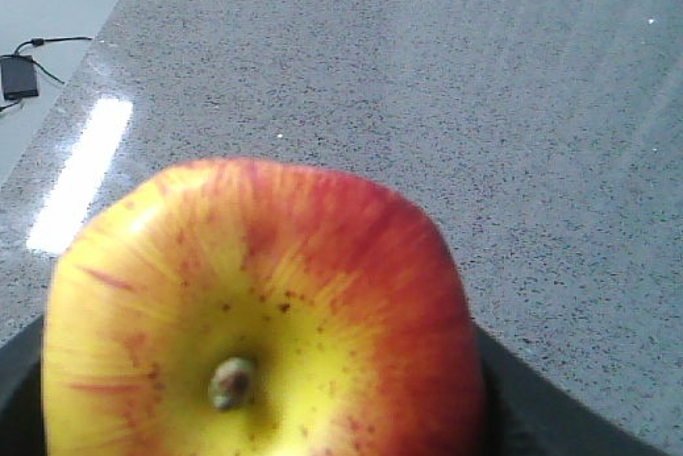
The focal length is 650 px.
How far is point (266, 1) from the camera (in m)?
0.67
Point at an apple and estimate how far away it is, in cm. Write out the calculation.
Pixel: (259, 353)
Edges: (44, 343), (474, 343)
Apparent span = 474 - 44 = 430 px
Actual span ≈ 6.0 cm
Distance = focal length × actual span / apparent span = 650 × 6.0 / 430 = 9.1 cm
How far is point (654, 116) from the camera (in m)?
0.55
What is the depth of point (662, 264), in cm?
42.3
